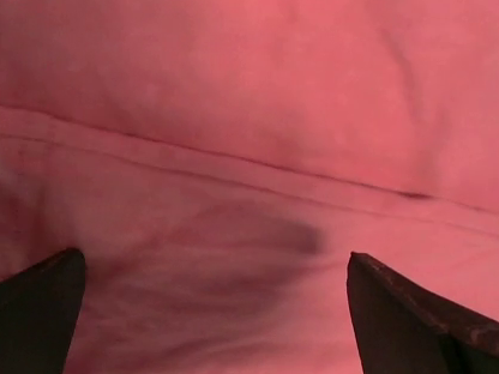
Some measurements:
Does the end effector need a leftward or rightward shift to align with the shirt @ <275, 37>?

Right.

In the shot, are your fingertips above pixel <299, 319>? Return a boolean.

True.

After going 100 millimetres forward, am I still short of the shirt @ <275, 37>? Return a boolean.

False

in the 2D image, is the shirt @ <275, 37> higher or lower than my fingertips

Higher.

